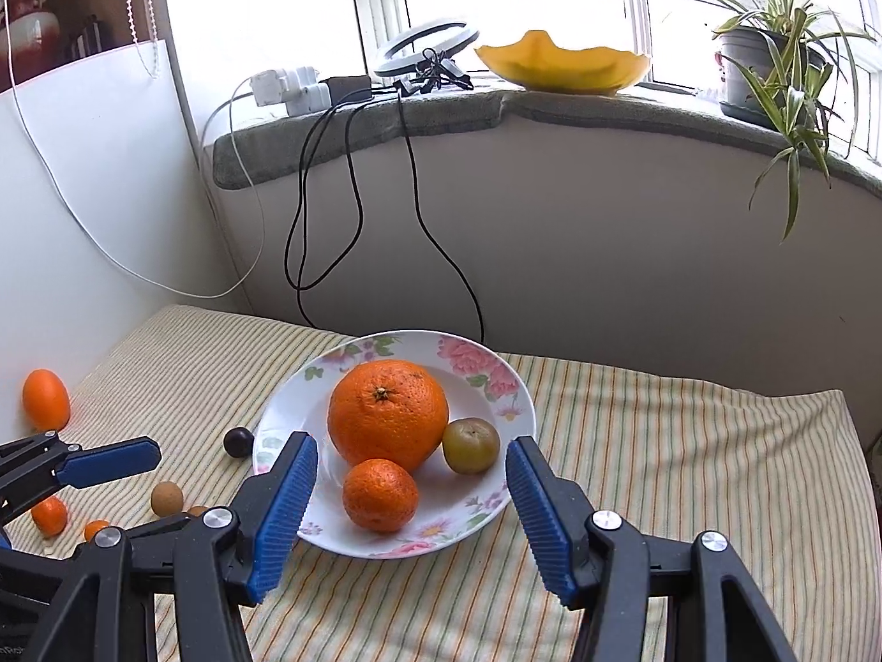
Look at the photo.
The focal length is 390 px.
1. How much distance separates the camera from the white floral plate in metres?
approx. 0.269 m
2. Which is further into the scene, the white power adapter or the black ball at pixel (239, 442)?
the white power adapter
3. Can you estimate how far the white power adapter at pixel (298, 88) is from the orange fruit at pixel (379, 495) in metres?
approx. 0.480 m
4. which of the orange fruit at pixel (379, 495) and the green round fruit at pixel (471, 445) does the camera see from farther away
the green round fruit
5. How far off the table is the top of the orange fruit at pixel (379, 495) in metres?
approx. 0.054 m
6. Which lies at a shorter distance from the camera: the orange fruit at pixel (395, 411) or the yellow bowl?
the orange fruit
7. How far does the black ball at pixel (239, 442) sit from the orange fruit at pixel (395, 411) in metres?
approx. 0.134 m
